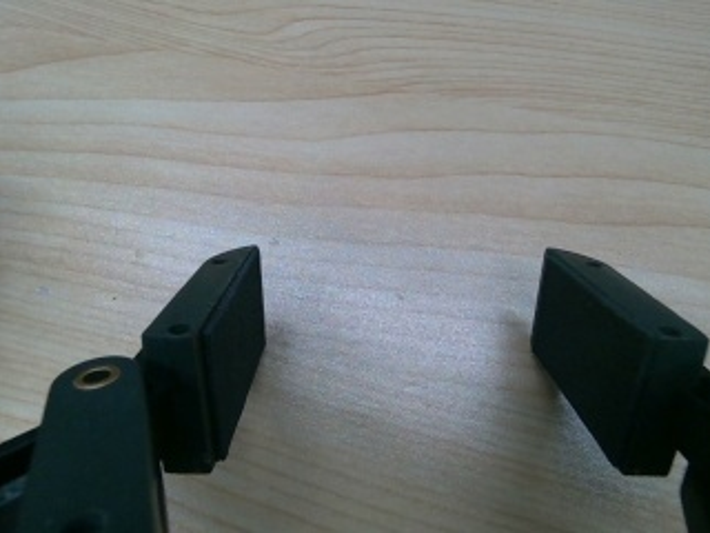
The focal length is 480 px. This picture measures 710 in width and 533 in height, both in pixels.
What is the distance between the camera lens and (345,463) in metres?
0.095

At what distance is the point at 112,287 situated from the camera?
11.5 cm

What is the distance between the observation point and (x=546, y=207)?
0.128 m

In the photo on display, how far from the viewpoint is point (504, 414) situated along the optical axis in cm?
10.1

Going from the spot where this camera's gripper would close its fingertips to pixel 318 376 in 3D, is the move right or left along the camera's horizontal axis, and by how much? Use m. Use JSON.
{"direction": "left", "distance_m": 0.018}

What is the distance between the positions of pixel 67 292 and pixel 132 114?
5.8 cm

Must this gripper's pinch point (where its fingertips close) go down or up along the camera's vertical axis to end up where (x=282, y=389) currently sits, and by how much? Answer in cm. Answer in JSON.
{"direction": "down", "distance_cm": 1.8}

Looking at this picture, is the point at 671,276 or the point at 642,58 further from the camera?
the point at 642,58

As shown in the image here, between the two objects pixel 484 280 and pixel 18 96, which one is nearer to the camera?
pixel 484 280

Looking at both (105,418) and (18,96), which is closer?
(105,418)

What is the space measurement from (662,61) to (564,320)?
0.408 ft

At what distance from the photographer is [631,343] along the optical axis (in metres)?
0.069

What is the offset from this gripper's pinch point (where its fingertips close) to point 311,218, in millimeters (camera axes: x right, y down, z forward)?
(-21, -21, 13)

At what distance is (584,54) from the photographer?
0.518 feet

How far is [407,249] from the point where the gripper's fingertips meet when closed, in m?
0.016

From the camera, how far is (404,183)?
0.429ft

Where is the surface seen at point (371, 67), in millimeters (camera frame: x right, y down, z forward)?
(5, -63, 152)

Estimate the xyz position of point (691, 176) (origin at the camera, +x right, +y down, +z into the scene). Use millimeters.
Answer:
(95, -25, 134)

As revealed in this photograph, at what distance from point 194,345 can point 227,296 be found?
0.044ft

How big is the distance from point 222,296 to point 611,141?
0.123 meters

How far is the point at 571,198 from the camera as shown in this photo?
129 millimetres

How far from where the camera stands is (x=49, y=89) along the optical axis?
146mm

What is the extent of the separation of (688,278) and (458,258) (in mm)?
57

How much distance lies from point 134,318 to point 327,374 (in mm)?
46

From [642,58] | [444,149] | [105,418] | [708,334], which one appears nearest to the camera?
[105,418]

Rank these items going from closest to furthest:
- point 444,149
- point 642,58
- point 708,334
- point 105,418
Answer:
point 105,418
point 708,334
point 444,149
point 642,58

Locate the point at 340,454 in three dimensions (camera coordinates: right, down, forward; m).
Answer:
(-0.003, 0.038, 0.096)
